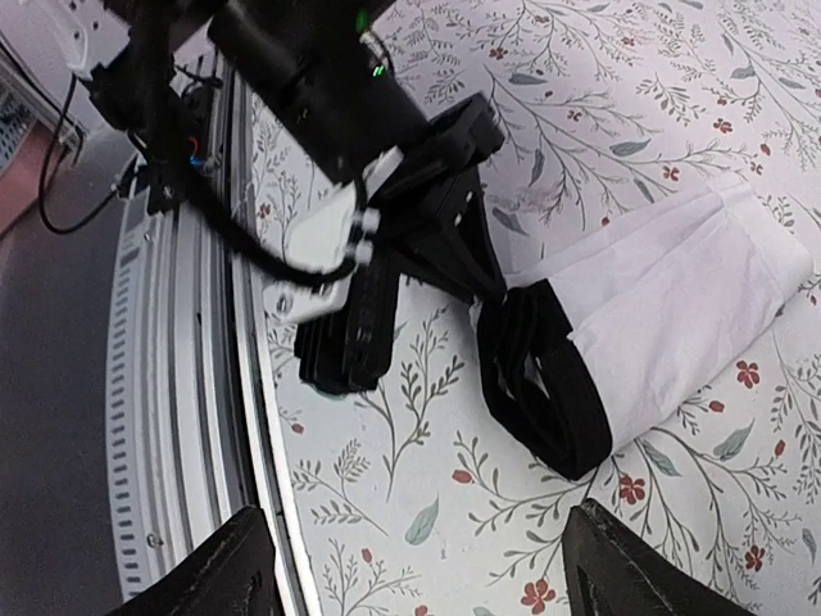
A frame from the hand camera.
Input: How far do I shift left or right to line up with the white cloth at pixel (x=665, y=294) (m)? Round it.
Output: right: 0.14 m
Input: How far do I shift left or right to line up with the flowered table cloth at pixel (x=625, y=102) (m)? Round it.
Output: right: 0.17 m
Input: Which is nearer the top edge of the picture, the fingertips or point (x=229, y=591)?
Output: the fingertips
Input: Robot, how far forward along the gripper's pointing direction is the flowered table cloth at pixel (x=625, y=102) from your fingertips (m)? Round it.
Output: 0.27 m
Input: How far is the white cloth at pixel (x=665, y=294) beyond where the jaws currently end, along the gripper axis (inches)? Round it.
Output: 5 in
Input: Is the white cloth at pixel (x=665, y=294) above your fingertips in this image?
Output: yes
